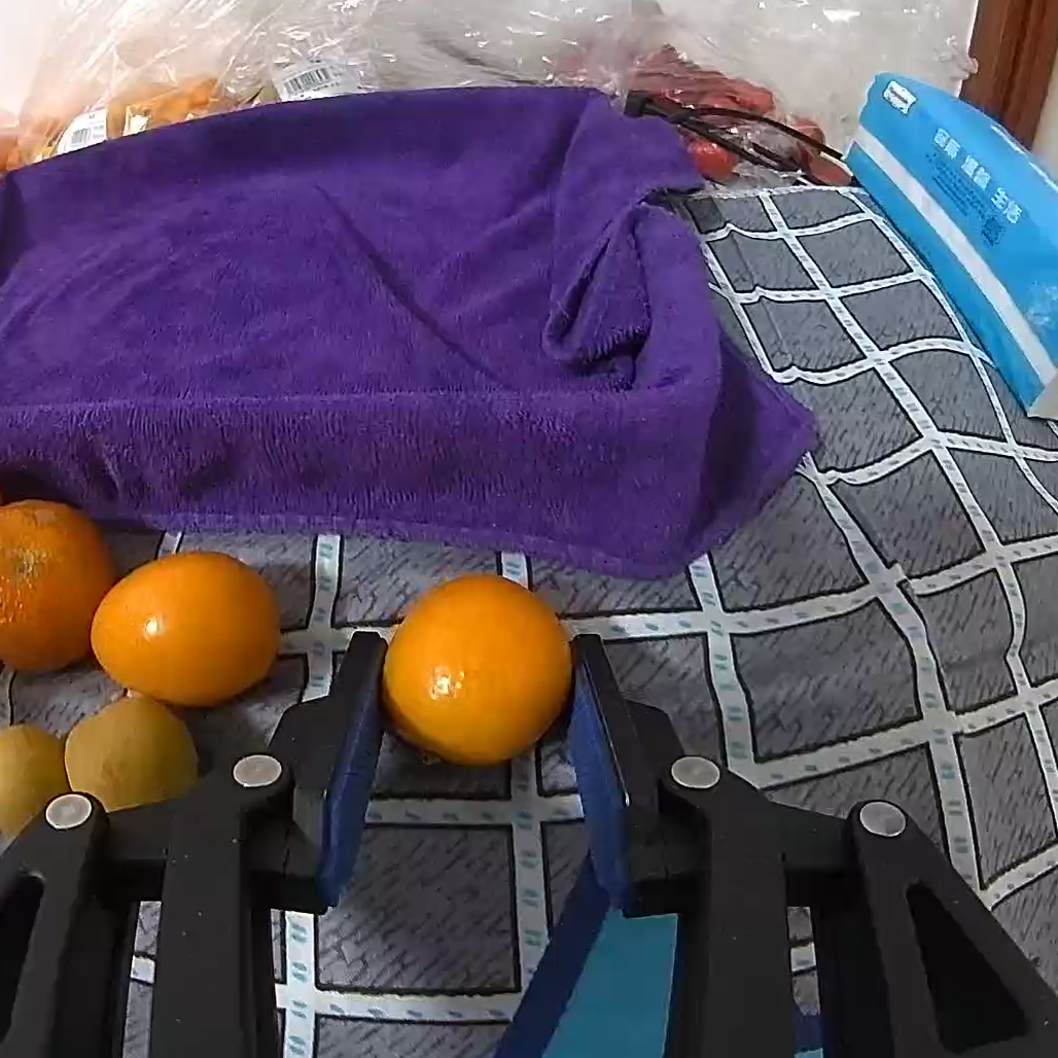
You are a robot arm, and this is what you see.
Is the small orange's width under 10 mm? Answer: No
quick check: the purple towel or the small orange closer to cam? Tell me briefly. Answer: The small orange, by the look of it.
